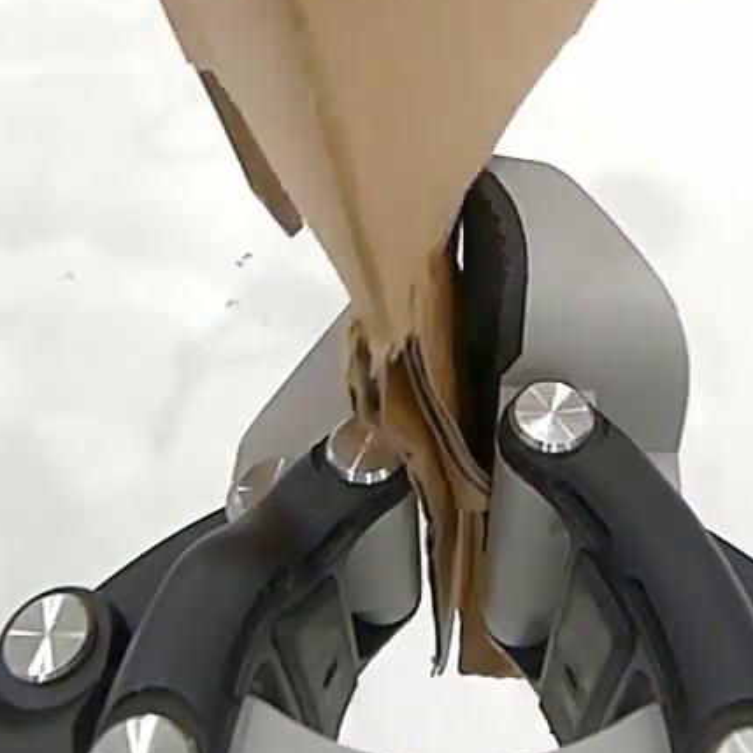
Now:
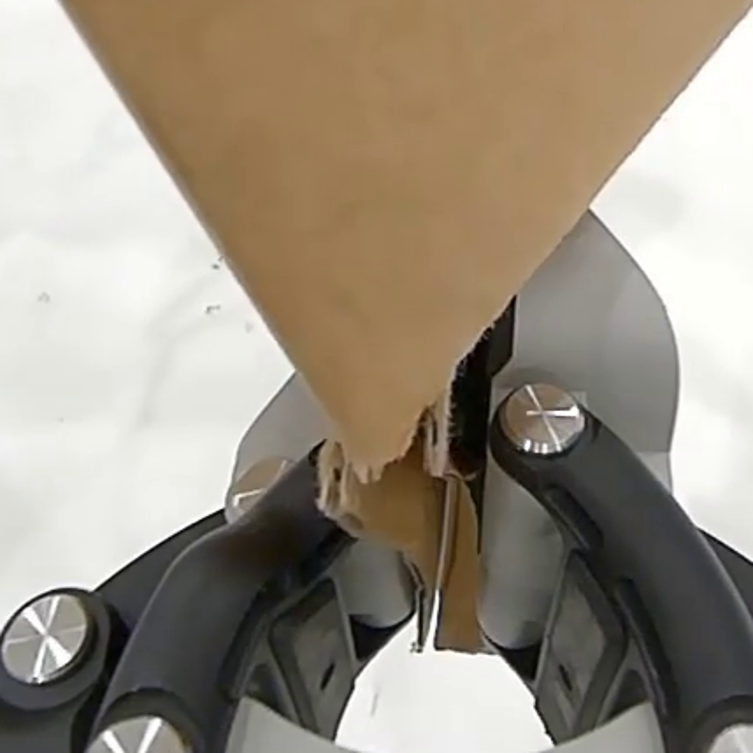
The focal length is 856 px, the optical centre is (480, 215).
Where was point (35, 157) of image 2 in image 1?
[74, 144]
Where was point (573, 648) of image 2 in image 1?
on the gripper
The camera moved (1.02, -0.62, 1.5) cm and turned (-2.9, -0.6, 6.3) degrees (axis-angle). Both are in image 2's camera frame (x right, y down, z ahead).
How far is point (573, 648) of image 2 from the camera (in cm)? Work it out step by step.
Match in image 1: it moves with the camera, so can't triangulate
Depth ≈ 8.1 cm
